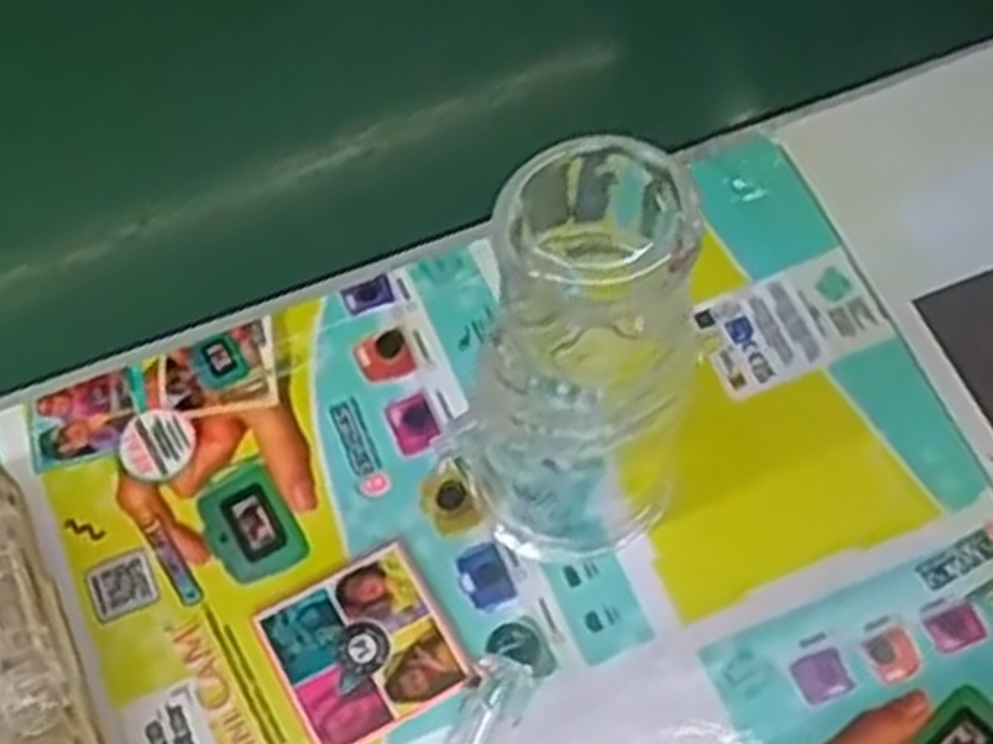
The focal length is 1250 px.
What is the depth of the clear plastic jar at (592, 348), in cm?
39.8
